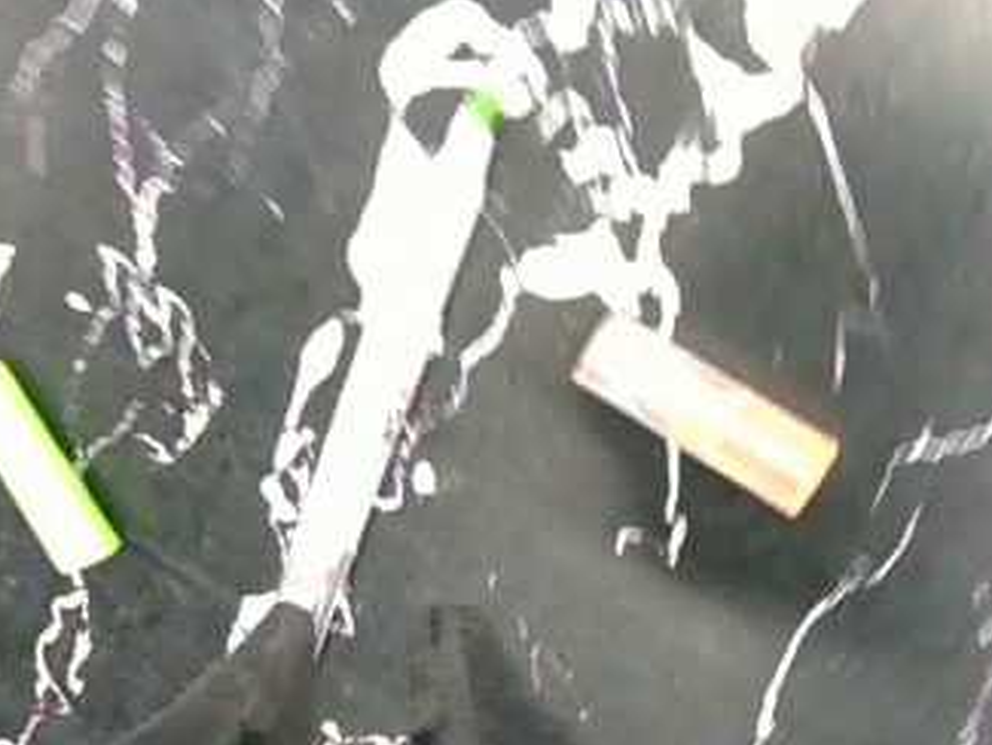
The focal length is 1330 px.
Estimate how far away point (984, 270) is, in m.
0.182
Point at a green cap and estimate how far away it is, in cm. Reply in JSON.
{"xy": [32, 465], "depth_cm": 24.2}
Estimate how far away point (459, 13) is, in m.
0.200
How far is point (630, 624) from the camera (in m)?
0.215
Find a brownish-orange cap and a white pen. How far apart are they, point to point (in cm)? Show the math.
Brownish-orange cap: pixel (706, 416), depth ≈ 19.9 cm
White pen: pixel (389, 337), depth ≈ 21.8 cm
Difference across the image ≈ 5.0 cm
Depth difference = 21.8 - 19.9 = 1.9 cm
Distance = √(difference across the image² + depth difference²) = √(5.0² + 1.9²) = 5.3 cm
